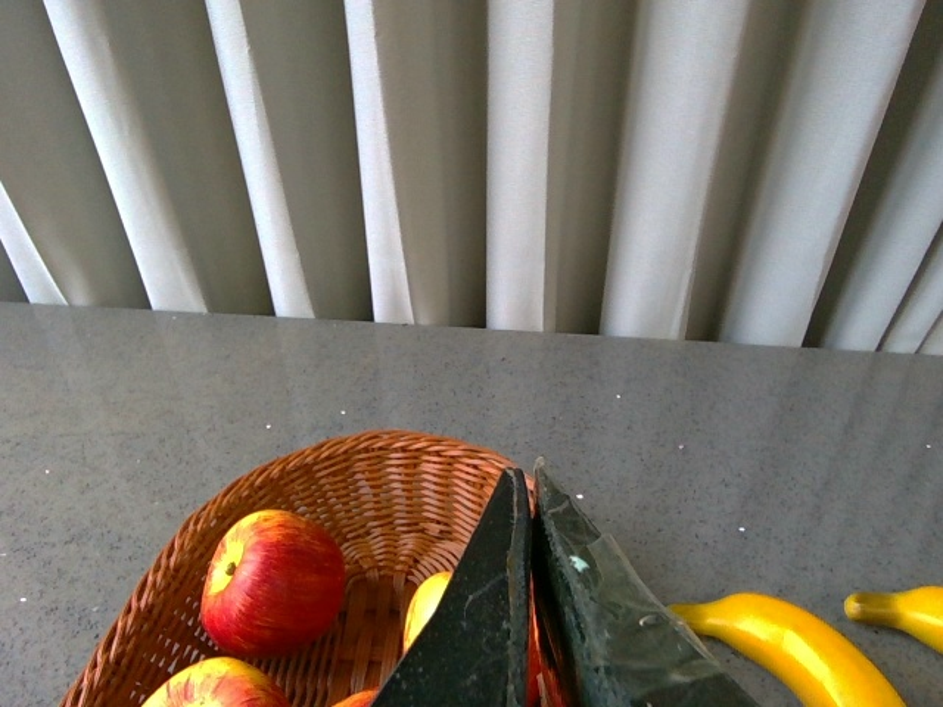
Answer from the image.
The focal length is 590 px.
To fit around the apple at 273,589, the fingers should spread 7.2 centimeters.
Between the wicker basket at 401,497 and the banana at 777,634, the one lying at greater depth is the wicker basket.
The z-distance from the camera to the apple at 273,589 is 28.9 centimeters.
